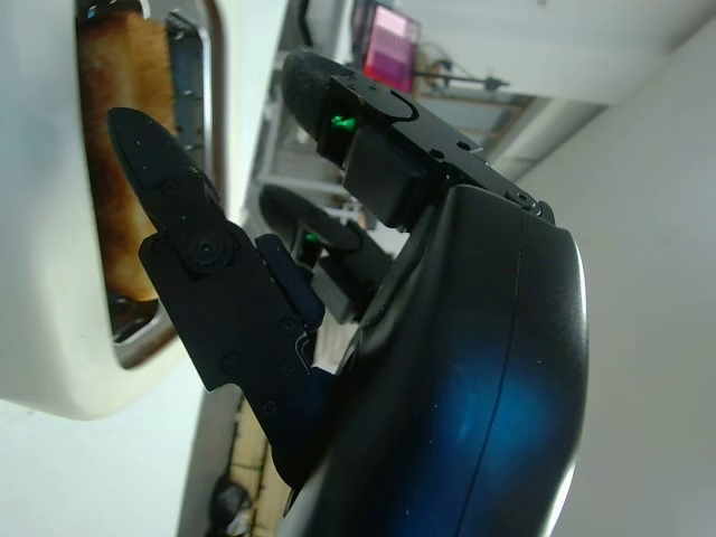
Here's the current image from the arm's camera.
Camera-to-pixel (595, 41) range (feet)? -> That's 9.9 feet.
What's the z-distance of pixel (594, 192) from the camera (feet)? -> Around 11.1 feet.
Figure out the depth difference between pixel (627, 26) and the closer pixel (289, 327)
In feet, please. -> My estimate is 9.1 feet.
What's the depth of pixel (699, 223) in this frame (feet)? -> Looks like 7.9 feet.
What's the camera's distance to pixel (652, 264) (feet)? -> About 8.6 feet.
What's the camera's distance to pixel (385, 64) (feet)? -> Its depth is about 5.5 feet.
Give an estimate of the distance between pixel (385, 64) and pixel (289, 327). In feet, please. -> Somewhere around 6.3 feet.
